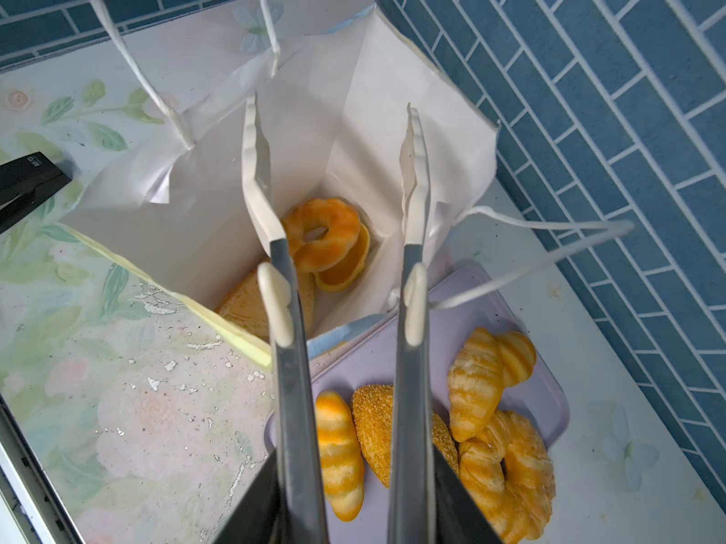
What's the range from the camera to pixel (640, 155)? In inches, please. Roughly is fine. 16 in
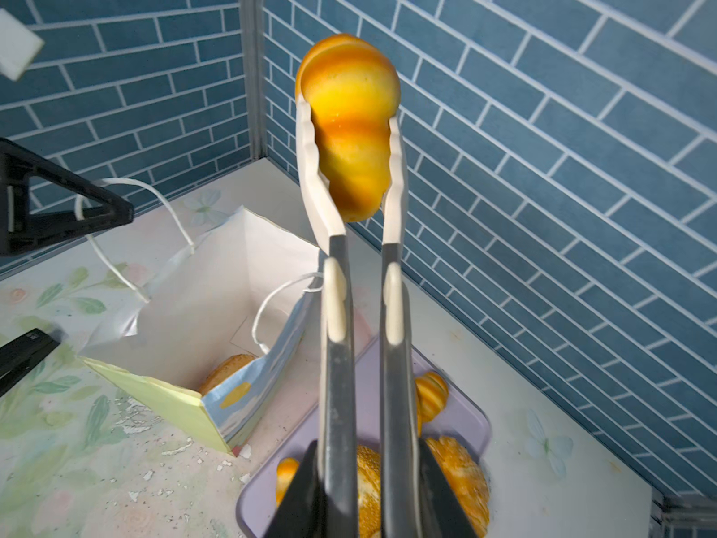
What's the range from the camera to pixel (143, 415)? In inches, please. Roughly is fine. 18 in
